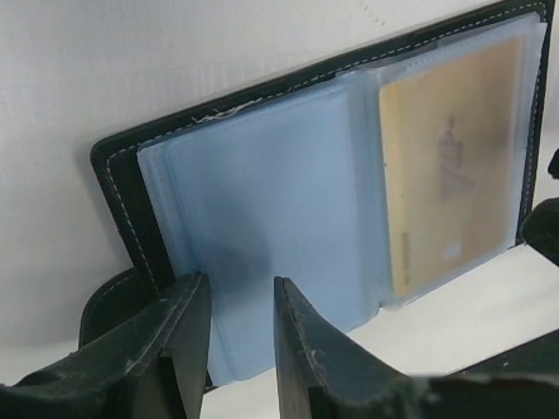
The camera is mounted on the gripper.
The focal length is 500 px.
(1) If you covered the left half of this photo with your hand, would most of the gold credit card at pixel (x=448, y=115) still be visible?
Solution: yes
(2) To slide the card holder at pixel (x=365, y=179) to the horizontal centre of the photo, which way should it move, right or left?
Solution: left
